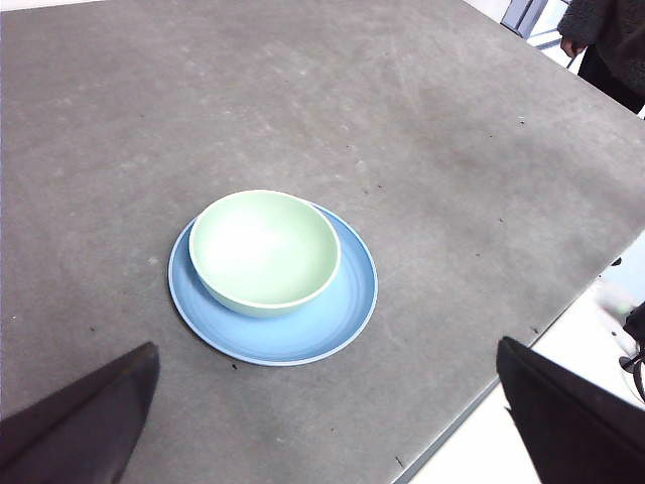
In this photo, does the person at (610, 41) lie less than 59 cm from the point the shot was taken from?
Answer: no
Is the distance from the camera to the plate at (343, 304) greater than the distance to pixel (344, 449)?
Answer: yes
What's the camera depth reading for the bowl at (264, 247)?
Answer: 48.6 cm
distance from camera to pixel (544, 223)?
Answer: 61.6 cm
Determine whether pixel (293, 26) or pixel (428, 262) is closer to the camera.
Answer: pixel (428, 262)
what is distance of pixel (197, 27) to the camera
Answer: 72.6 cm
